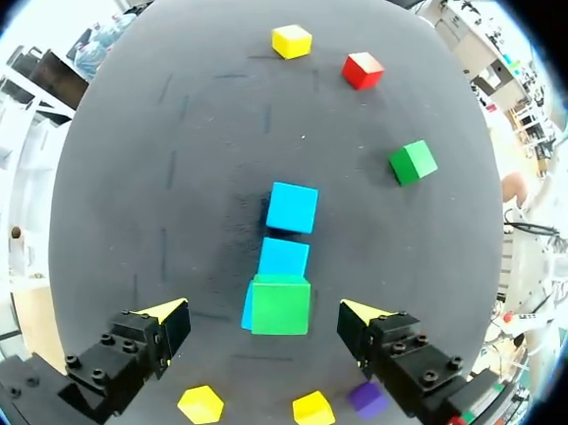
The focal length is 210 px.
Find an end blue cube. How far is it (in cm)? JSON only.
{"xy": [294, 202], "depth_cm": 13.3}
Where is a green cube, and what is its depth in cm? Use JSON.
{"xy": [280, 296], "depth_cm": 10.2}
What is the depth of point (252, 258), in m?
0.16
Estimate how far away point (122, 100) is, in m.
0.18
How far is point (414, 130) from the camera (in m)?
0.16
